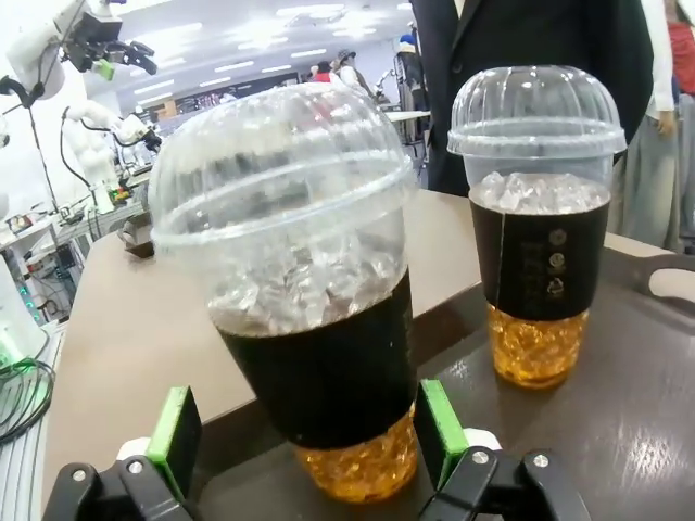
Question: what is the distance from camera to pixel [108, 228] minus the distance to pixel [349, 256]
In cm, please. Format: JSON
Answer: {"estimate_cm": 193.1}

Question: Pixel [590, 177] — depth, in cm? Format: JSON
Answer: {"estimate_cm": 14.7}

Question: what is distance of pixel [239, 373] to the camera
In cm, please. Format: JSON
Answer: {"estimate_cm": 29.2}

